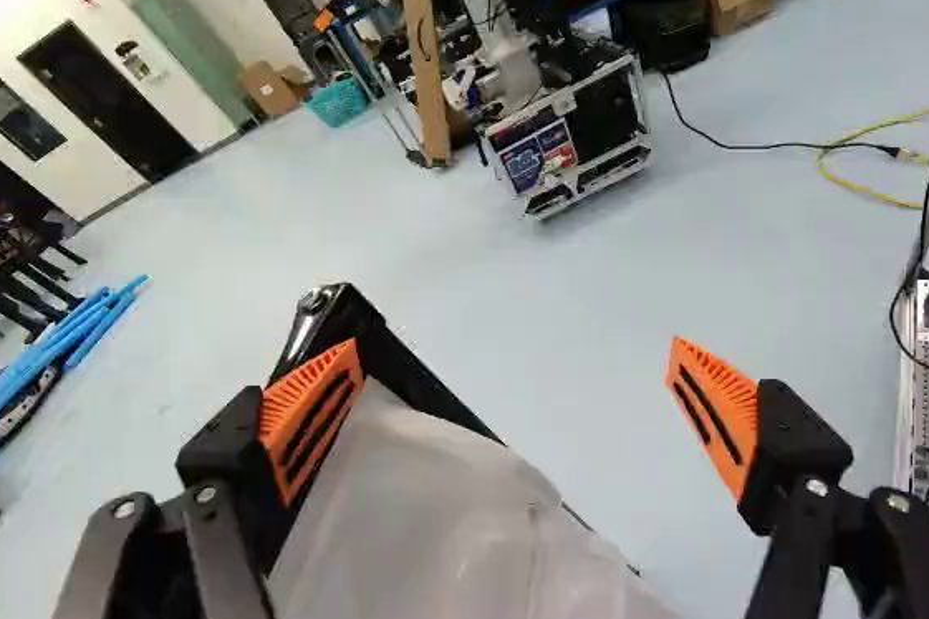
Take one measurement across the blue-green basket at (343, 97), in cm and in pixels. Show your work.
True span ≈ 48.3 cm
Endpoints: (317, 115), (359, 88)
Apparent span = sqrt((359 - 317)^2 + (115 - 88)^2) = 50 px
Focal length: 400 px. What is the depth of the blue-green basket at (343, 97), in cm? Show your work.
Depth = focal length * true span / apparent span = 400 * 48.3 / 50 = 386.4 cm
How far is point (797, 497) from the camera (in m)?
0.102
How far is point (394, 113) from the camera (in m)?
3.515
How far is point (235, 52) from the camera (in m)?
5.985
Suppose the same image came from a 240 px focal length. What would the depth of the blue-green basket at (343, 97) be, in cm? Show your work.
Depth = focal length * true span / apparent span = 240 * 48.3 / 50 = 231.8 cm
